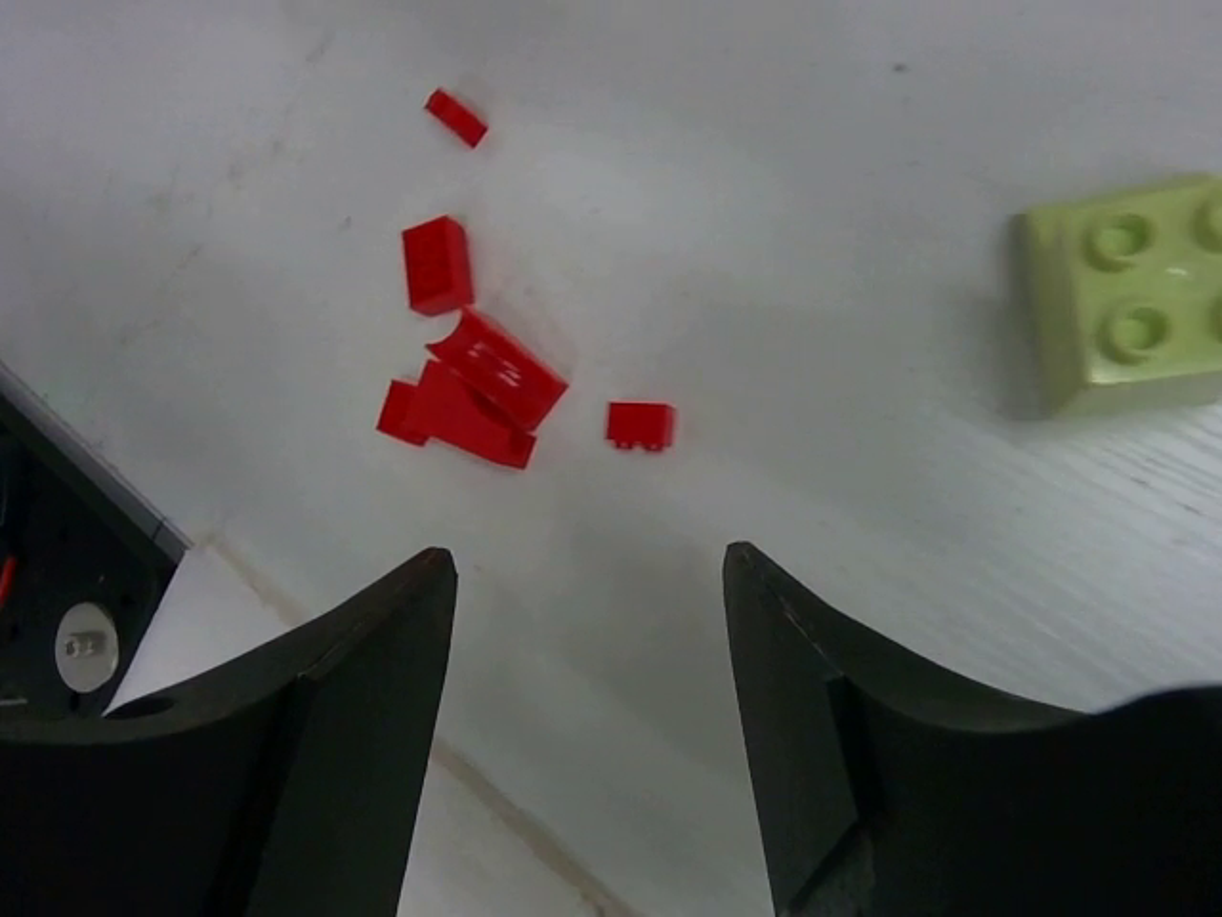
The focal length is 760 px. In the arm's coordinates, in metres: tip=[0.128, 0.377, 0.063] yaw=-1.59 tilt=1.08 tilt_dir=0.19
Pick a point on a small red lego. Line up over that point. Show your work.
Small red lego: pixel (642, 425)
Spot straight below the gripper: (657, 566)
Offset right in the picture ≈ 0.000 m
Offset up in the picture ≈ 0.034 m
Picture right, in the arm's axes = (cos(yaw), sin(yaw)) = (cos(-1.59), sin(-1.59)) = (-0.019, -1.000)
Picture up, in the arm's axes = (-sin(yaw), cos(yaw)) = (1.000, -0.019)
Move = offset right · picture right + offset up · picture up = 0.000 · (-0.019, -1.000) + 0.034 · (1.000, -0.019) = (0.034, -0.001) m
Goal = tip + move = (0.128, 0.377) + (0.034, -0.001) = (0.162, 0.376) m
Distance to move = √(0.034² + (-0.001)²) = 0.034 m
Lined up to begin with (within 0.02 m)? 0.034 ≥ 0.02, so no
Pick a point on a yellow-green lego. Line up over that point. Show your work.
Yellow-green lego: pixel (1127, 262)
Spot straight below the gripper: (657, 566)
Offset right in the picture ≈ 0.096 m
Offset up in the picture ≈ 0.045 m
Picture right, in the arm's axes = (cos(yaw), sin(yaw)) = (cos(-1.59), sin(-1.59)) = (-0.019, -1.000)
Picture up, in the arm's axes = (-sin(yaw), cos(yaw)) = (1.000, -0.019)
Move = offset right · picture right + offset up · picture up = 0.096 · (-0.019, -1.000) + 0.045 · (1.000, -0.019) = (0.043, -0.097) m
Goal = tip + move = (0.128, 0.377) + (0.043, -0.097) = (0.171, 0.280) m
Distance to move = √(0.043² + (-0.097)²) = 0.106 m
Lined up to begin with (within 0.02 m)? 0.106 ≥ 0.02, so no
